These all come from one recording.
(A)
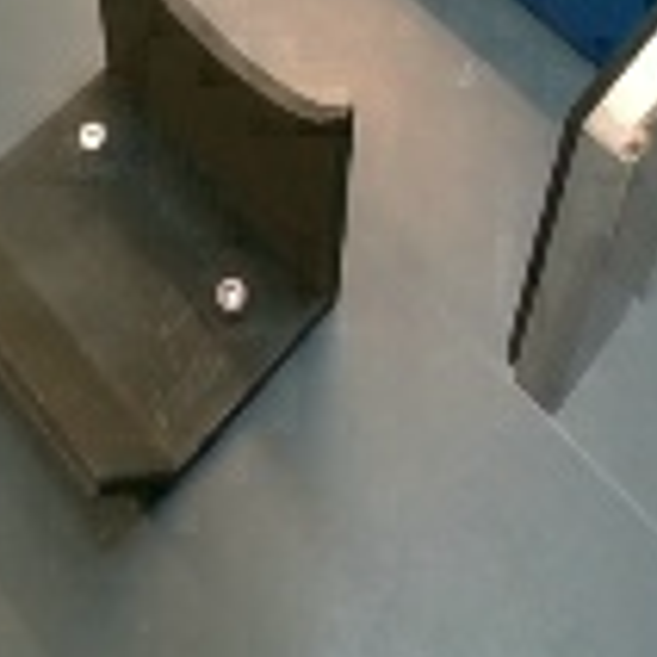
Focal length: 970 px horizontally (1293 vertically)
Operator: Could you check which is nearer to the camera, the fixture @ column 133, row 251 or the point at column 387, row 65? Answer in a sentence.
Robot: The fixture @ column 133, row 251 is closer.
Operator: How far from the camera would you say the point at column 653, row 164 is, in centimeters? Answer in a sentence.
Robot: I'd say 10.7 centimetres.
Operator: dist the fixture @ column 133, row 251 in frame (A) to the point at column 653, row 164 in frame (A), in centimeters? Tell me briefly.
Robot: Just about 25.6 centimetres.
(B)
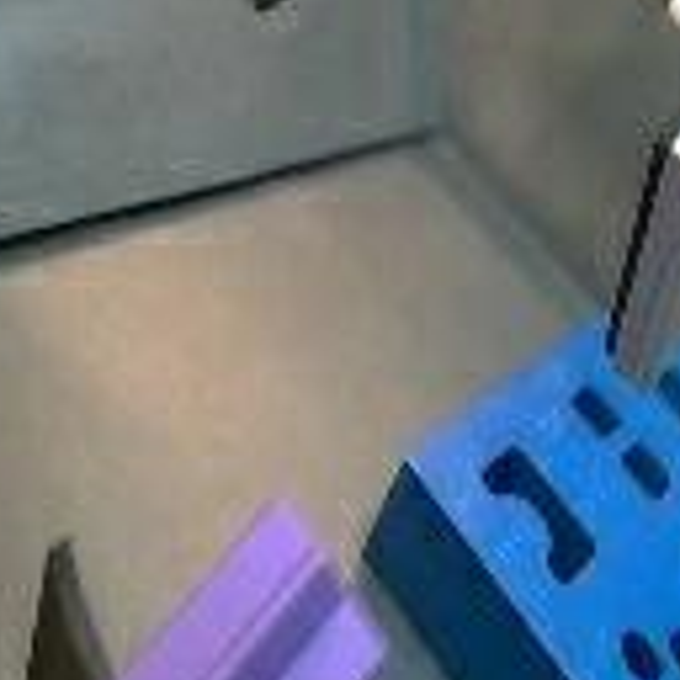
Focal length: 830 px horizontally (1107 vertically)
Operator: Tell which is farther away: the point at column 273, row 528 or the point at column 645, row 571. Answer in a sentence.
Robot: The point at column 645, row 571 is further.
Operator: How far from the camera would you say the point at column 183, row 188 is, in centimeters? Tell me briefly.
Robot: Approximately 46.6 centimetres.
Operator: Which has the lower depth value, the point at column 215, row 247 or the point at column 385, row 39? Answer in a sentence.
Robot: The point at column 215, row 247 is closest.
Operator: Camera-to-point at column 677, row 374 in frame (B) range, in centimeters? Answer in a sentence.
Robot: I'd estimate 46.3 centimetres.
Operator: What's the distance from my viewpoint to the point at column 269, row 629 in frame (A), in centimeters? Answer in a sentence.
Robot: The depth is 29.4 centimetres.
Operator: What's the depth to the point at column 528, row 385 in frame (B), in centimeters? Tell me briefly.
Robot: Roughly 40.4 centimetres from the viewpoint.
